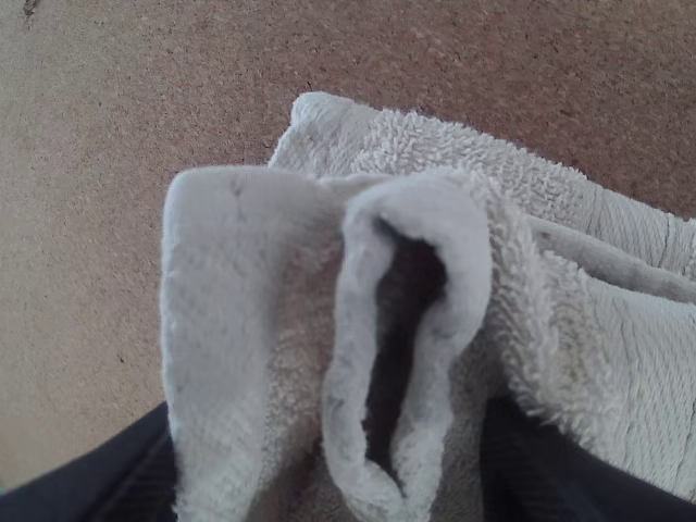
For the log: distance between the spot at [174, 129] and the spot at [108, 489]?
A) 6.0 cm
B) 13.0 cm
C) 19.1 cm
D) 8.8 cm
B
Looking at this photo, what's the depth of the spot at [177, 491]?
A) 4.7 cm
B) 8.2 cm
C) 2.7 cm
B
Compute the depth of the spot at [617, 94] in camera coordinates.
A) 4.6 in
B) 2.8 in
A
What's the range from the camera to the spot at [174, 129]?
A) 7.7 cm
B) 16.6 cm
B
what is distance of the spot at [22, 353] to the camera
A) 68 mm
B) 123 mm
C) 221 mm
C
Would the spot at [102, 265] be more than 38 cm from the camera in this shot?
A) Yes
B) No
B
